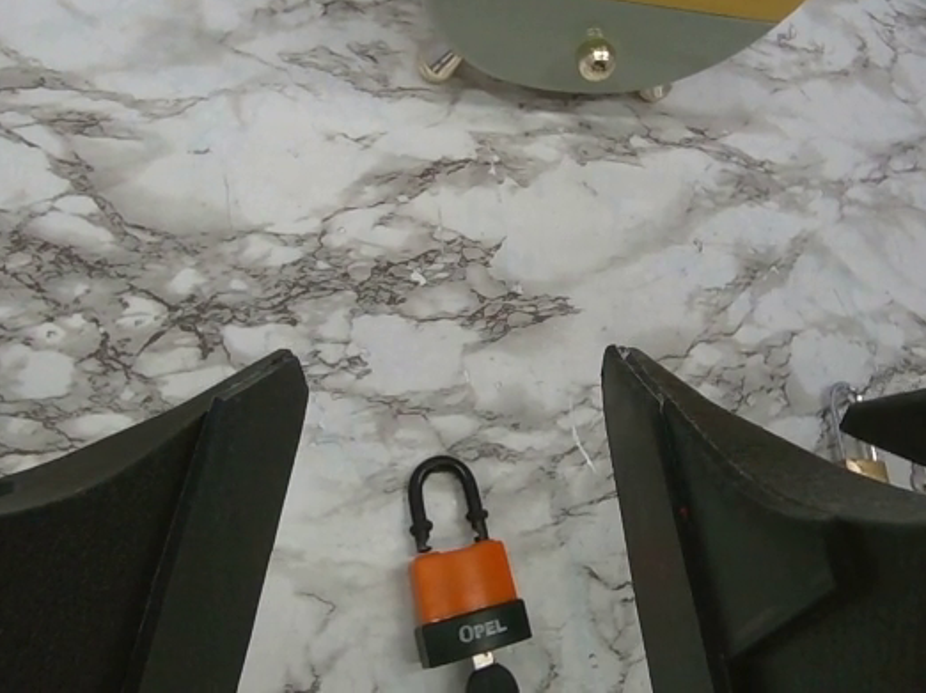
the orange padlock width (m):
0.040
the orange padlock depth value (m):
0.283
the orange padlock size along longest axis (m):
0.083
